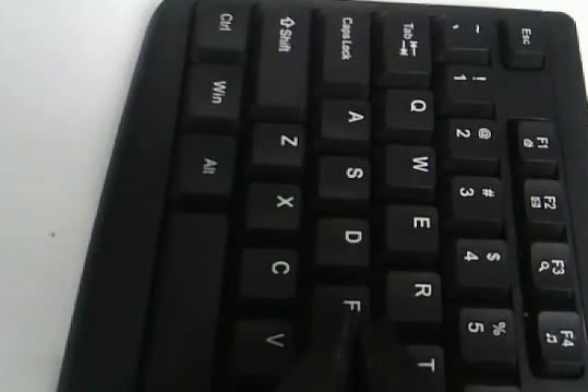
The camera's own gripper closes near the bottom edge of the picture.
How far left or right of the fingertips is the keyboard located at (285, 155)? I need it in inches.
0.7 in left.
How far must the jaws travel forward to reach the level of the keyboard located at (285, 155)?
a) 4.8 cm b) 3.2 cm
a)
